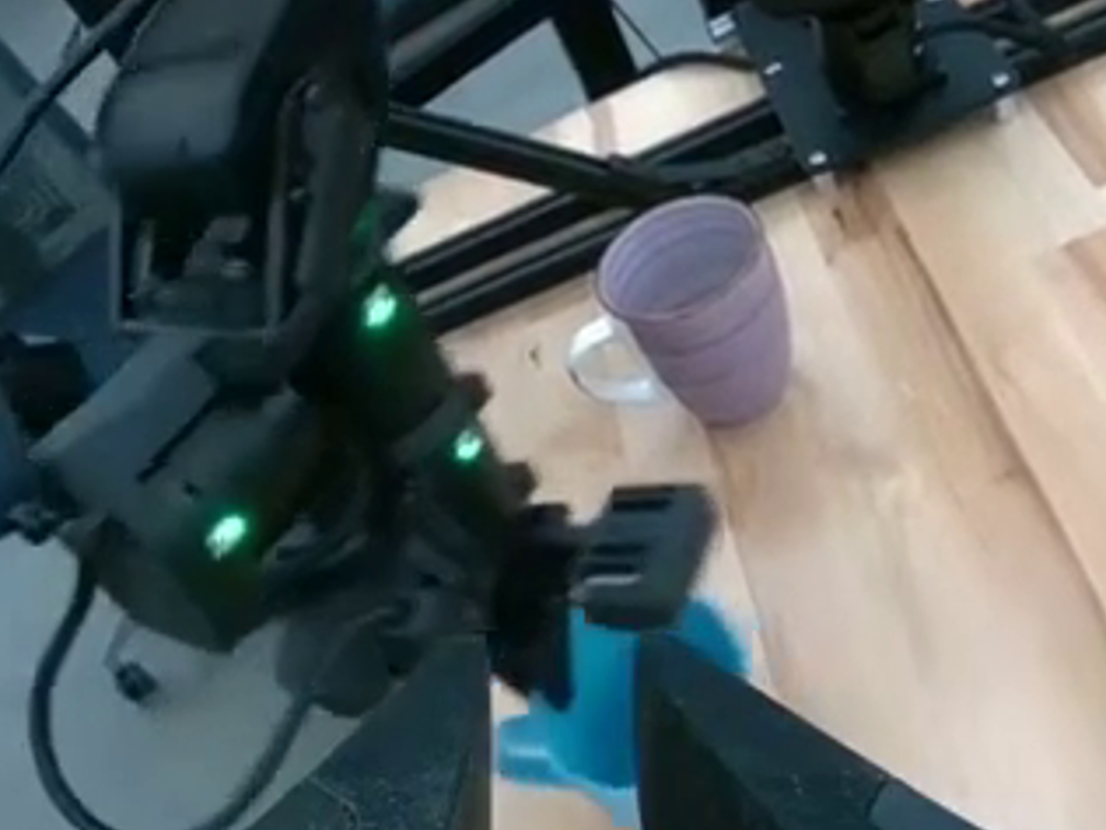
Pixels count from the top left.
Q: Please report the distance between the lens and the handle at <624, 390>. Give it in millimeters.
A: around 610 mm
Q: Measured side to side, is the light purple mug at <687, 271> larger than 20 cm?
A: no
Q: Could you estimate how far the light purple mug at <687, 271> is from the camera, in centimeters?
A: around 58.2 cm
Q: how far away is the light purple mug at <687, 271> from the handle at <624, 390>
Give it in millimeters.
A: around 71 mm
